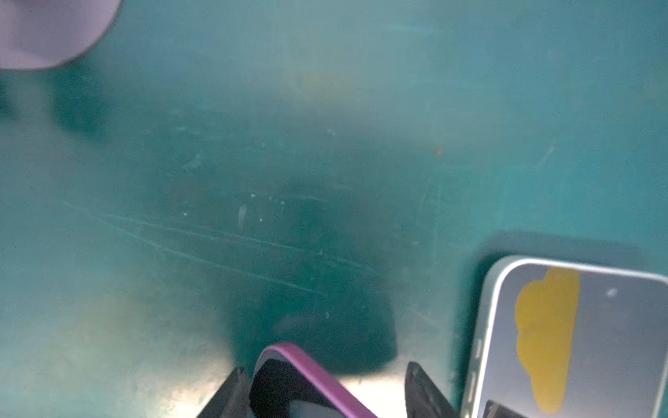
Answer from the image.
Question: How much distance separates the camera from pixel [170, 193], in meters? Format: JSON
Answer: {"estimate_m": 0.093}

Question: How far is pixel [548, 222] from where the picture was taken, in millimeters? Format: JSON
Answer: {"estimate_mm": 105}

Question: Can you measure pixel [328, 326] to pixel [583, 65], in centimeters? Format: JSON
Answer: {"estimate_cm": 13.1}

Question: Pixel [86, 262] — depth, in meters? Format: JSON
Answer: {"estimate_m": 0.091}

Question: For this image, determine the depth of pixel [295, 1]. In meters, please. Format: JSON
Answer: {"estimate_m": 0.097}

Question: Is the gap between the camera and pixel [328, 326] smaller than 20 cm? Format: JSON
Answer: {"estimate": true}

